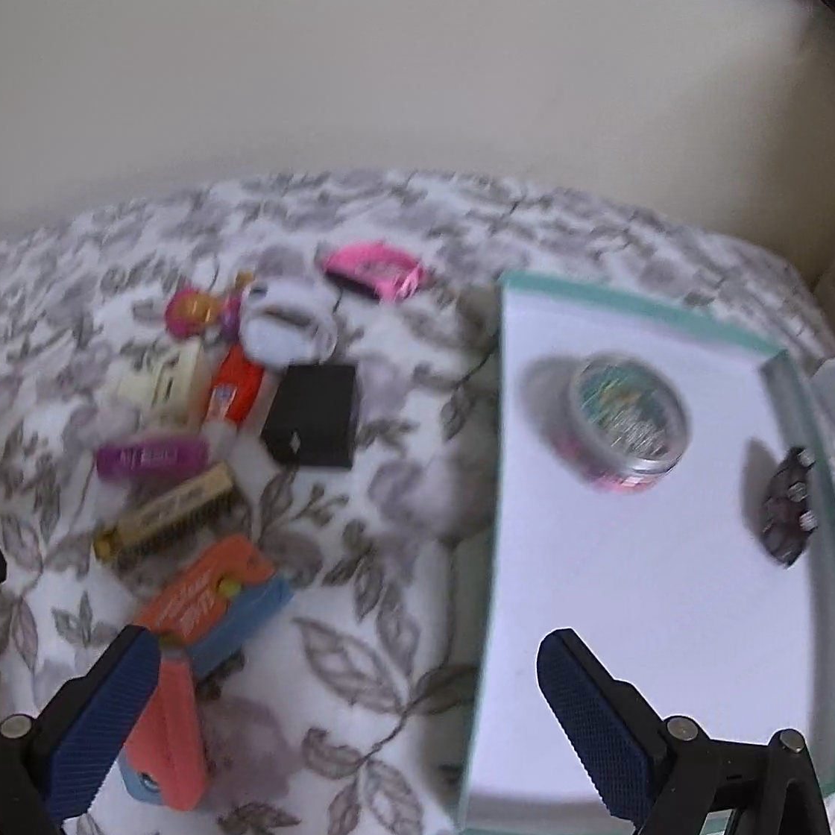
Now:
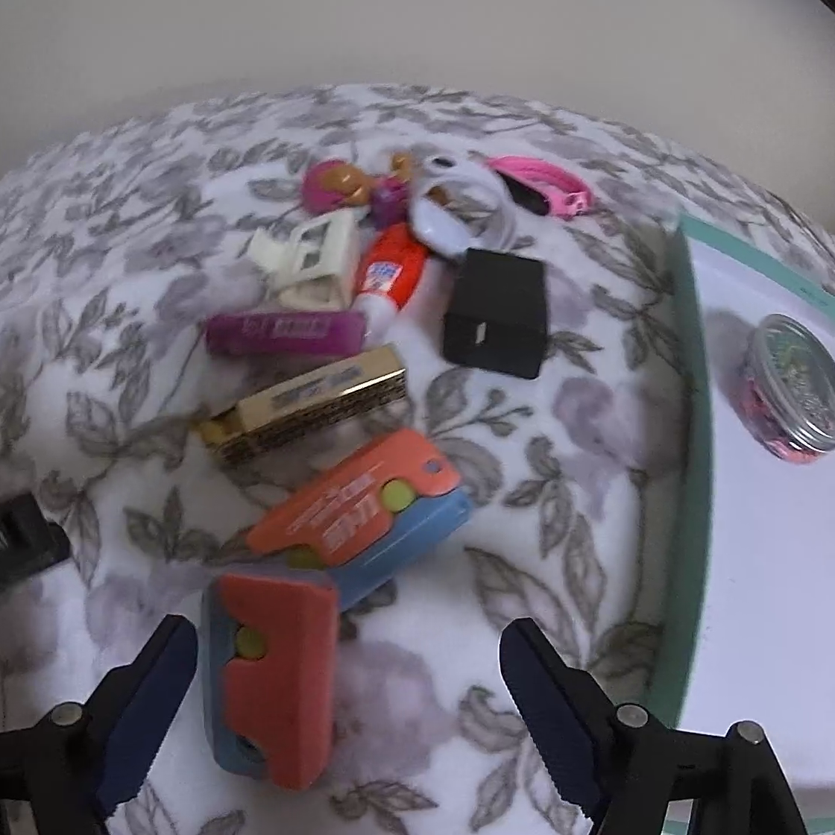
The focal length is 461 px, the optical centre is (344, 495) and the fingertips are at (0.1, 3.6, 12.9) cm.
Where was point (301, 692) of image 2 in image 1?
[169, 736]
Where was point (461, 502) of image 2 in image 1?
[280, 586]
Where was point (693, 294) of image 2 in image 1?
[503, 356]
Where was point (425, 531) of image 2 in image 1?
[254, 613]
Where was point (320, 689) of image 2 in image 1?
[189, 736]
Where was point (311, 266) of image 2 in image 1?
[168, 398]
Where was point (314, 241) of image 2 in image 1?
[172, 372]
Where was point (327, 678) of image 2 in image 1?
[193, 727]
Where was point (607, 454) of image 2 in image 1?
[417, 525]
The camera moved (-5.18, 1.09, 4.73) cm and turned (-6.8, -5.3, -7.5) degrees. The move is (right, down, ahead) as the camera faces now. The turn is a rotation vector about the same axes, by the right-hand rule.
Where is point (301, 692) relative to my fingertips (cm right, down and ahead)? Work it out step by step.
In image 1: (169, 736)
Lens distortion: too large to triangulate
Depth ≈ 12.0 cm
Right of the camera ≈ -1.2 cm
Down from the camera ≈ 5.5 cm
Offset = (right, down, depth) - fingertips = (-1.2, 5.5, 12.0) - (0.1, 3.6, 12.9) = (-1.3, 1.9, -0.9) cm
Between the fingers? maybe
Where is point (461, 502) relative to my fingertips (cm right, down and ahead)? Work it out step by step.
In image 1: (280, 586)
Lens distortion: small
With the camera's turn undone = (280, 586) rotated by (6.8, 5.3, 7.5) degrees = (316, 524)
Parallax in x = 316 - 461 = -145 px
Pixels from centre = 316 - 344 = -28 px
Depth = (focal length × move right - pixels from centre × move ahead) / parallax = (461 × (-5.18) - (-28) × 4.73) / (-145) = (-2387.98 - (-132.44)) / (-145) = -2255.54 / (-145) = 15.6 cm
Right of the camera = (x - centre x) × depth / focal length = (461 - 344) × 15.6 / 461 = 4.0 cm
Down from the camera = (y - centre y) × depth / focal length = (502 - 495) × 15.6 / 461 = 0.2 cm
Offset = (right, down, depth) - fingertips = (4.0, 0.2, 15.6) - (0.1, 3.6, 12.9) = (3.9, -3.4, 2.7) cm
Between the fingers? no
